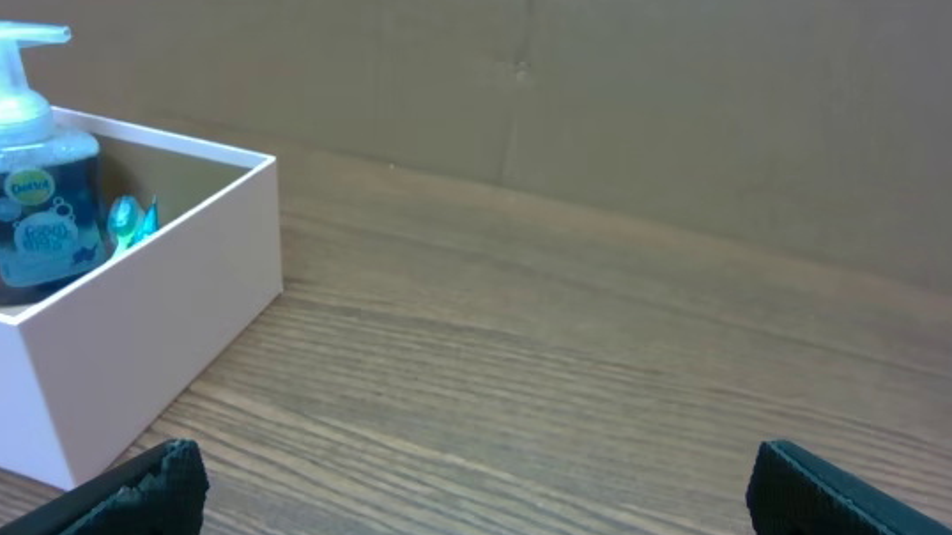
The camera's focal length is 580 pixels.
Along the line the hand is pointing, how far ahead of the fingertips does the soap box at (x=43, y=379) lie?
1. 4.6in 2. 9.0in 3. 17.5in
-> 1
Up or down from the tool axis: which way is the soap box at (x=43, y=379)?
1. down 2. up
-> 1
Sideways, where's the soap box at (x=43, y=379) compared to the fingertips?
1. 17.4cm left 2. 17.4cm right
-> 1
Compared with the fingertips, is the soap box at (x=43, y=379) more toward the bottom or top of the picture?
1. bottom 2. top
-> 2
